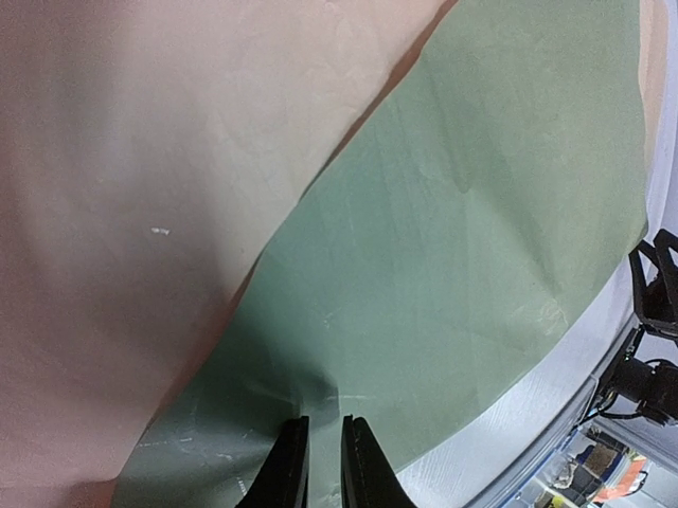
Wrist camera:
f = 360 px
farther of the paper at 457,233 and the point at 443,18:
the paper at 457,233
farther of the point at 389,379 and the point at 411,55:
the point at 389,379
farther of the point at 93,59 and the point at 373,266:
the point at 373,266
depth reading for the point at 136,438:
2.5in
depth at the point at 109,459:
2.4in
Euclidean distance the point at 411,55 to the paper at 457,233:
2.0in
d(the point at 373,266, the point at 389,379):
1.6in
